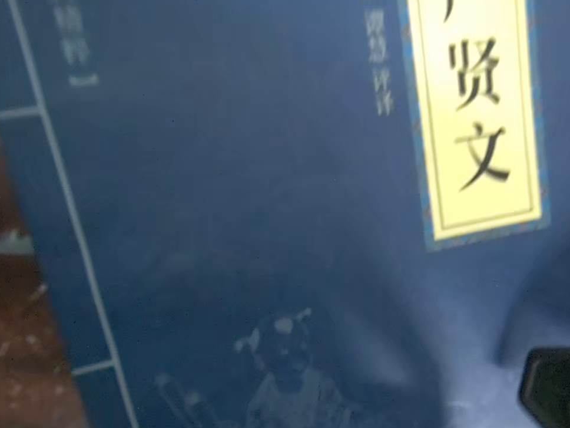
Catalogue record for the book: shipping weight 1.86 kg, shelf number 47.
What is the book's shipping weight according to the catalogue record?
The book's shipping weight is listed as 1.86 kg.

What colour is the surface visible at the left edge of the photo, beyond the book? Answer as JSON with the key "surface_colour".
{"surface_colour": "reddish brown"}

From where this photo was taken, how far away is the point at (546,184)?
9.5cm

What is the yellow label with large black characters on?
The yellow label is on the cover of a dark blue book.

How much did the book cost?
I can't tell from the photo what the book cost.

